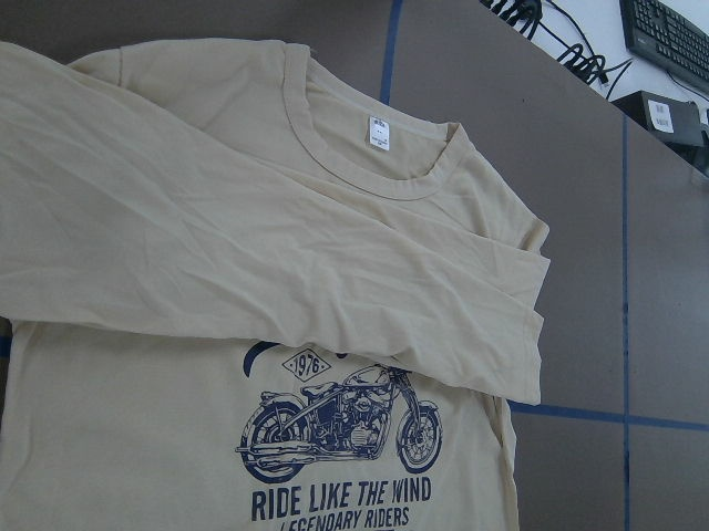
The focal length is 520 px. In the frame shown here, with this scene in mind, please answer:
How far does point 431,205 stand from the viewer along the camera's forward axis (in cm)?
44.9

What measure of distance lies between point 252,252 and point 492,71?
347mm

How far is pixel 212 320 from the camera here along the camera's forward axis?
12.11 inches

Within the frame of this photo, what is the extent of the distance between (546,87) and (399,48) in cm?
22.7

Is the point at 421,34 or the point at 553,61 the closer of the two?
the point at 421,34

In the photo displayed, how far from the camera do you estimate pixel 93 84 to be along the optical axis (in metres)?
0.293

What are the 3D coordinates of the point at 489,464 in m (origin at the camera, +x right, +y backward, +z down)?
(0.116, -0.448, 0.170)

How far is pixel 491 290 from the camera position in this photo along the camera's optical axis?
46.7 centimetres

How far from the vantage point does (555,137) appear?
58.8 centimetres

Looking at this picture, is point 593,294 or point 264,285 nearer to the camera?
point 264,285

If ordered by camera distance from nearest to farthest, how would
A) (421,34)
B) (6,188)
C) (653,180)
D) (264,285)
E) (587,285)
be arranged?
(6,188) → (264,285) → (421,34) → (587,285) → (653,180)

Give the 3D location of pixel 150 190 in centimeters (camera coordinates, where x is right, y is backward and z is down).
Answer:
(-12.2, -30.7, -4.6)

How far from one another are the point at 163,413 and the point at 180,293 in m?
0.069

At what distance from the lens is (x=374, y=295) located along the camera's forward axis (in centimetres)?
39.2

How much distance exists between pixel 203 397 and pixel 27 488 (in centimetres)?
9.6

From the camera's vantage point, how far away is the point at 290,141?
14.71 inches

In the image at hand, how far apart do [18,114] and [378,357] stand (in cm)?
27.3

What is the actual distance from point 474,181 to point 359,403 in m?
0.238

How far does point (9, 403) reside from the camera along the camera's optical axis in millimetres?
250

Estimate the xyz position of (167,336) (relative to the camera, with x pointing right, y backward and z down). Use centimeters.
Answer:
(-11.0, -30.3, 4.0)

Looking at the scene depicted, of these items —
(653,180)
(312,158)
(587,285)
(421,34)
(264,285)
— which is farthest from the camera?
(653,180)

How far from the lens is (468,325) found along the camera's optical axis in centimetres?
44.1

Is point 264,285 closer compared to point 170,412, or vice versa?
point 170,412
